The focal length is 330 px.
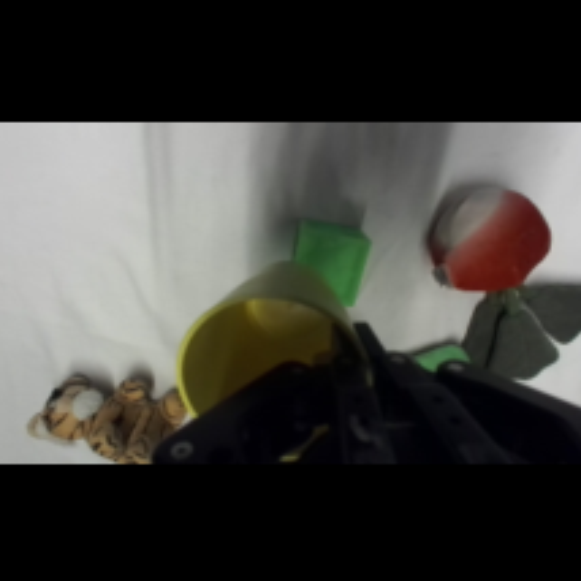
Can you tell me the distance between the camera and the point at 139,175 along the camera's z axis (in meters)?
0.290

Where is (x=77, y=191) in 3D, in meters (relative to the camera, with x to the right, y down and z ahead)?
(-0.190, -0.088, 0.298)

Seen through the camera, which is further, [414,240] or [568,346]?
[568,346]

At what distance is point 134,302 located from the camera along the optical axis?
332mm

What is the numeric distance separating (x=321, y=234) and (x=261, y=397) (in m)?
0.173

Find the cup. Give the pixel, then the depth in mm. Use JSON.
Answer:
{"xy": [264, 348], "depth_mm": 194}

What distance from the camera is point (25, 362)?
36.3cm

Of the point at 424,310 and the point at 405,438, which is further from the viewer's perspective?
the point at 424,310

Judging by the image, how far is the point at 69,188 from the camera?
0.297 metres

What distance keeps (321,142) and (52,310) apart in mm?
312

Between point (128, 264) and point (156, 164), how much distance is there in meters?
0.098

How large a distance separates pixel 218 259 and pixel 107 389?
0.672ft

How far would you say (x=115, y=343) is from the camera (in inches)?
13.76

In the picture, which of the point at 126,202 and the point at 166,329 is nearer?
the point at 126,202

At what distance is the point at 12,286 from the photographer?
0.333 m

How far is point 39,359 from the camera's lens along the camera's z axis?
361 millimetres

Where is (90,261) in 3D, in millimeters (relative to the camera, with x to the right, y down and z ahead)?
(-192, -27, 320)

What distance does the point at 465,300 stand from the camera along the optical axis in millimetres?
315
